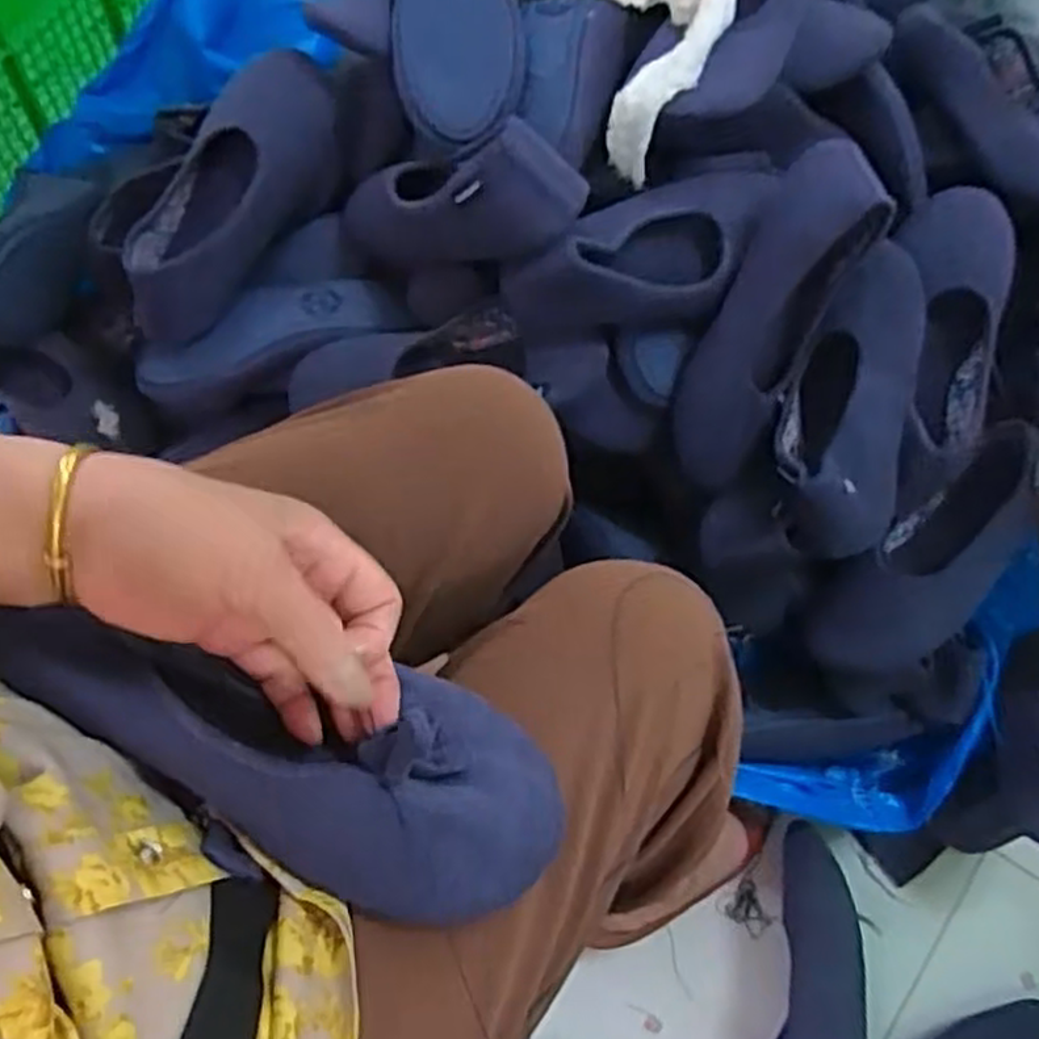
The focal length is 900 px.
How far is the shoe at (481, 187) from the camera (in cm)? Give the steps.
Edges: (364, 254), (573, 167)
Real span parallel to the image plane ≈ 17.6 cm
Span in the image = √((573 - 364)² + (254 - 167)²) = 226 px
Distance from the camera = focal length × real span / span in the image = 900 × 17.6 / 226 = 70.1 cm
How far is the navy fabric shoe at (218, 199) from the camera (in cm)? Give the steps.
Edges: (332, 87), (131, 301)
Real span parallel to the image plane ≈ 24.7 cm
Span in the image = √((332 - 131)² + (301 - 87)²) = 294 px
Distance from the camera = focal length × real span / span in the image = 900 × 24.7 / 294 = 75.6 cm
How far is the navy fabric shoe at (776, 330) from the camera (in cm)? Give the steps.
Edges: (862, 156), (678, 471)
Real span parallel to the image plane ≈ 28.3 cm
Span in the image = √((862 - 678)² + (471 - 156)²) = 365 px
Distance from the camera = focal length × real span / span in the image = 900 × 28.3 / 365 = 69.8 cm
